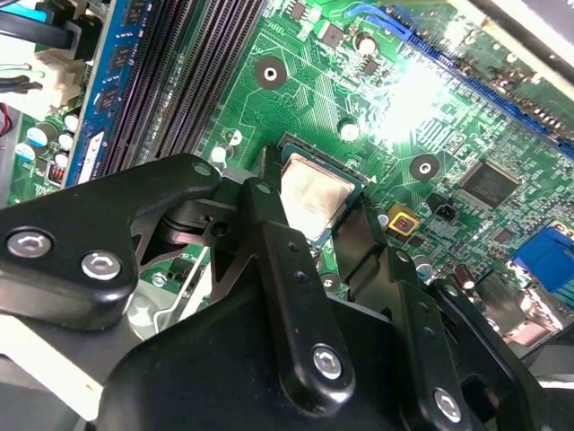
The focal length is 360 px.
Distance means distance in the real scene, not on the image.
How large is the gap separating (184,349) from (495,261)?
16.8 cm

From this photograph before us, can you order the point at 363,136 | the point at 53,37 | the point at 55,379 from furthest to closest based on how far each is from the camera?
the point at 363,136 → the point at 53,37 → the point at 55,379

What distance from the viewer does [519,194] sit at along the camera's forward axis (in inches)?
6.16

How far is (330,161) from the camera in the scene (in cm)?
15.1

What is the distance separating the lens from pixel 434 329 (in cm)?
9.1

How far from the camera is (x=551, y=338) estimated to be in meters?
0.128

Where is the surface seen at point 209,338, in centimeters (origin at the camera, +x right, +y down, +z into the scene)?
(-1.4, 2.3, 6.5)

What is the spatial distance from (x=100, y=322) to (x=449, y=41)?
0.337ft

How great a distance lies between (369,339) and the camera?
0.278ft

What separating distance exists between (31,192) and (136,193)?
0.365ft

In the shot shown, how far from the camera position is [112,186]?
0.282 feet

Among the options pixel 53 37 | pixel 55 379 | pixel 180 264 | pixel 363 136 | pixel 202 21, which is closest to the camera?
pixel 55 379

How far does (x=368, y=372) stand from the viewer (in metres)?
0.075

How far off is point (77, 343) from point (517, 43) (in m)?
0.094

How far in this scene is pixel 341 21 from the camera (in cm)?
12.4

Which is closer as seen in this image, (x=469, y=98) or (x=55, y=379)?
(x=55, y=379)

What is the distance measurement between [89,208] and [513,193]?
0.165 metres

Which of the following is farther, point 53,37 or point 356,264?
point 356,264

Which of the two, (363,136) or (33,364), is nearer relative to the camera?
(33,364)

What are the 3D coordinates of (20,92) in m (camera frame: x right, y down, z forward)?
(-0.085, -0.039, 0.112)

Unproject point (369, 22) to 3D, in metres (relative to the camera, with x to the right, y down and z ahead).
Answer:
(0.030, -0.067, 0.124)

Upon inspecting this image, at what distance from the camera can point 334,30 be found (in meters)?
0.126

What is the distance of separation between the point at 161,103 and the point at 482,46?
112mm
